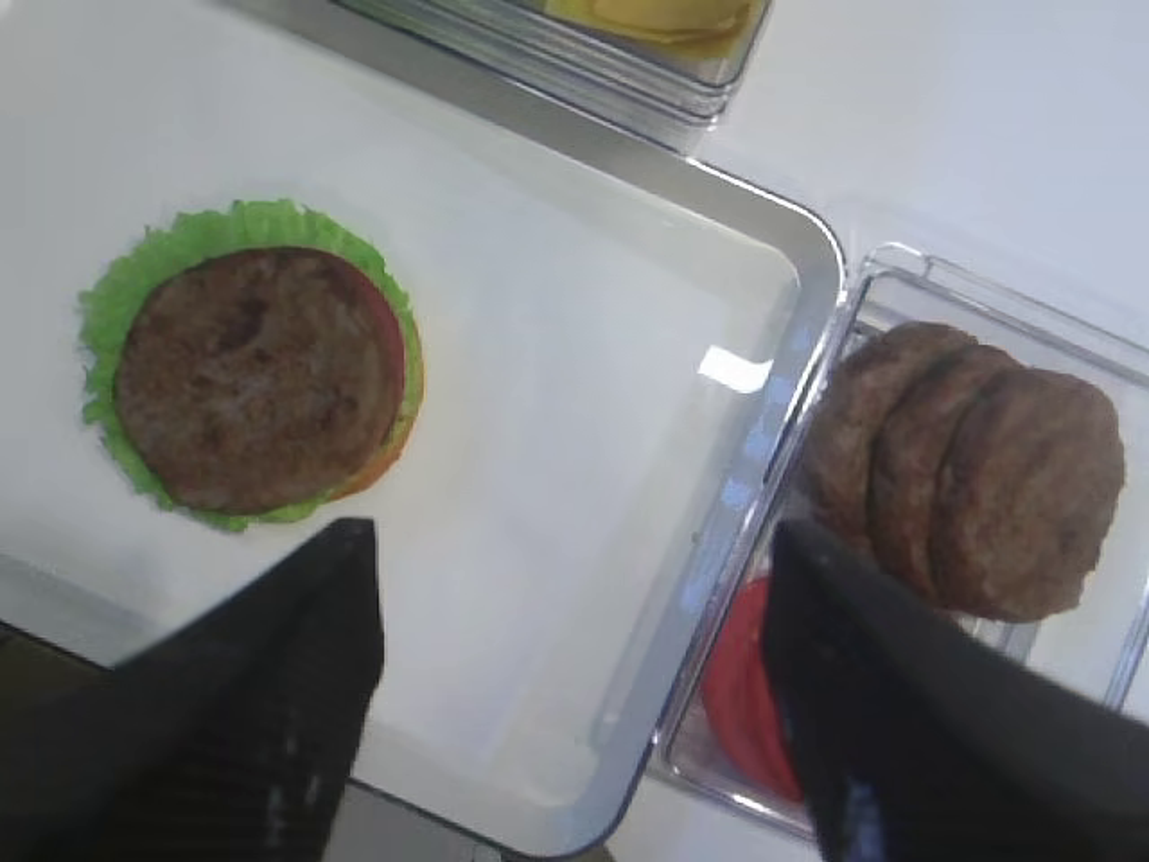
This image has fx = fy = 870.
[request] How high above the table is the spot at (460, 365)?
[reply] 0.000 m
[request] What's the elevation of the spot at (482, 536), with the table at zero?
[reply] 0.000 m
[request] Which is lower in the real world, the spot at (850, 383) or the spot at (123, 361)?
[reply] the spot at (123, 361)
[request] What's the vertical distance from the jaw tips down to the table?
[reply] 0.215 m
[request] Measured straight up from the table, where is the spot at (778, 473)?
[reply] 0.032 m
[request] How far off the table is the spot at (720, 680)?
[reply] 0.030 m
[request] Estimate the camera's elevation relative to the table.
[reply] 0.338 m
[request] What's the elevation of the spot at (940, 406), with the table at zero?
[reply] 0.059 m
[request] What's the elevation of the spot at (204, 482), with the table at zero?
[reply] 0.035 m
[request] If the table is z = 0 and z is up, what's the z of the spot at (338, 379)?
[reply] 0.039 m
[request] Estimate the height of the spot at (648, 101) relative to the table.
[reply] 0.042 m
